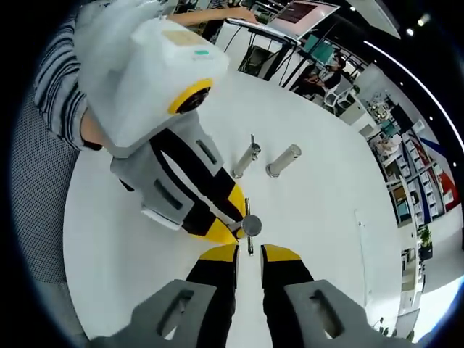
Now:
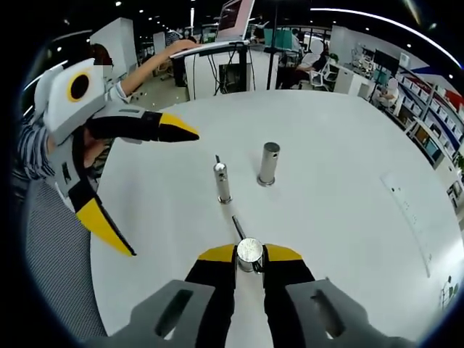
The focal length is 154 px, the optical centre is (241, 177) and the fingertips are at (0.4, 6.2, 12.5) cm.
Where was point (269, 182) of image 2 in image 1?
[274, 174]
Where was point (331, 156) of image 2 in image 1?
[325, 176]
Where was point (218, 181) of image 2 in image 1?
[247, 158]
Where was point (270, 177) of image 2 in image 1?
[277, 171]
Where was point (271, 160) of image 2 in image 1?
[289, 159]
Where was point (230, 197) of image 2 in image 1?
[242, 174]
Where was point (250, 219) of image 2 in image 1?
[253, 201]
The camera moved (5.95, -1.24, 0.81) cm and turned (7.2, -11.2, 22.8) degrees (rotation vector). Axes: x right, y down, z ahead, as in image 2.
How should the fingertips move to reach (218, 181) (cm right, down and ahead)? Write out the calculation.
Match in image 1: (247, 158)
Lens distortion: small
With the camera's turn undone = (247, 158) rotated by (-7.2, 11.2, -22.8) degrees = (273, 170)
Parallax in x = 273 − 218 = 55 px
Pixels from centre = 273 − 241 = 32 px
Depth = (focal length × move right − pixels from centre × move ahead) ÷ parallax = (154 × 5.95 − 32 × 0.81) ÷ 55 = (916.3 − 25.92) ÷ 55 = 890.38 ÷ 55 = 16.2 cm
Right of the camera = (x − centre x) × depth ÷ focal length = (218 − 241) × 16.2 ÷ 154 = -2.4 cm
Down from the camera = (y − centre y) × depth ÷ focal length = (181 − 177) × 16.2 ÷ 154 = 0.4 cm
Offset = (right, down, depth) − fingertips = (-2.4, 0.4, 16.2) − (0.4, 6.2, 12.5) = (-2.8, -5.8, 3.7) cm
Is that point where the fingertips would close? no
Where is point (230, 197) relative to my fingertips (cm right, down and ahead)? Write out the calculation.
Match in image 1: (242, 174)
Lens distortion: small
With the camera's turn undone = (242, 174) rotated by (-7.2, 11.2, -22.8) degrees = (274, 187)
Parallax in x = 274 − 230 = 44 px
Pixels from centre = 274 − 241 = 33 px
Depth = (focal length × move right − pixels from centre × move ahead) ÷ parallax = (154 × 5.95 − 33 × 0.81) ÷ 44 = (916.3 − 26.73) ÷ 44 = 889.57 ÷ 44 = 20.2 cm
Right of the camera = (x − centre x) × depth ÷ focal length = (230 − 241) × 20.2 ÷ 154 = -1.4 cm
Down from the camera = (y − centre y) × depth ÷ focal length = (197 − 177) × 20.2 ÷ 154 = 2.6 cm
Offset = (right, down, depth) − fingertips = (-1.4, 2.6, 20.2) − (0.4, 6.2, 12.5) = (-1.8, -3.6, 7.7) cm
Is that point where the fingertips would close? no
